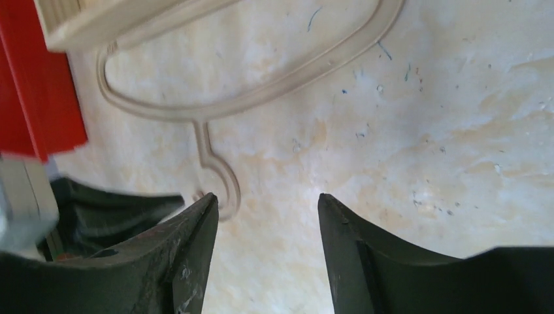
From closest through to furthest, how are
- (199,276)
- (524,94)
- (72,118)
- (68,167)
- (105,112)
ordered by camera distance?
1. (199,276)
2. (524,94)
3. (105,112)
4. (72,118)
5. (68,167)

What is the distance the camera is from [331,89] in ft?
0.698

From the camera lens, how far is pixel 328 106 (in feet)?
0.715

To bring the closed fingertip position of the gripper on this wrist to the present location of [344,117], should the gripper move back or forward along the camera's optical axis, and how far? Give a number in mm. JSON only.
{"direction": "forward", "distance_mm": 63}

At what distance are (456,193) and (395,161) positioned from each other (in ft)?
0.139

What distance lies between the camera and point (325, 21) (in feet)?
0.668

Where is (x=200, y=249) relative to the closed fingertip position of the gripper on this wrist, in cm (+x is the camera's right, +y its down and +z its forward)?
(-2.6, 1.5, -4.0)

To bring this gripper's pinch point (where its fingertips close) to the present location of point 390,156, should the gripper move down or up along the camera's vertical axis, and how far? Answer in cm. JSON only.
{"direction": "up", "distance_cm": 2.3}

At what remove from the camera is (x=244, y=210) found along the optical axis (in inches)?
11.92

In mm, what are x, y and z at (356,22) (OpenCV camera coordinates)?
(54, -93, 191)

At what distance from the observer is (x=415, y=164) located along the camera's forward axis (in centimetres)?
19.1

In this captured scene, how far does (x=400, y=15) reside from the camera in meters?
0.175

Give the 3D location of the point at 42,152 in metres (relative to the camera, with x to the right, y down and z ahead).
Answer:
(-0.363, -0.010, 0.431)

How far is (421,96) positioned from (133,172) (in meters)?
0.403

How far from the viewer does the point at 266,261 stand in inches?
11.84

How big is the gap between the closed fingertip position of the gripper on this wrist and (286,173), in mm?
109

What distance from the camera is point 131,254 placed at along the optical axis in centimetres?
7.0

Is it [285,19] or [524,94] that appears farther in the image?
[285,19]

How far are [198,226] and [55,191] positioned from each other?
16.0 cm

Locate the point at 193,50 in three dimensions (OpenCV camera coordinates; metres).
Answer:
(-0.086, -0.111, 0.289)

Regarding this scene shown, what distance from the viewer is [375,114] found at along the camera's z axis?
0.198 meters

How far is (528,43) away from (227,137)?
23.5 centimetres

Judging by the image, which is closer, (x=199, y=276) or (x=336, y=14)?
(x=199, y=276)

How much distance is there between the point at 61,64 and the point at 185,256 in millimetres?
520

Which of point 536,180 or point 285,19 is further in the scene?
point 285,19

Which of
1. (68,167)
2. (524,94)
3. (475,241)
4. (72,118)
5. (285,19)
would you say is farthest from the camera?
(68,167)

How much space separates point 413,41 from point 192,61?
213mm
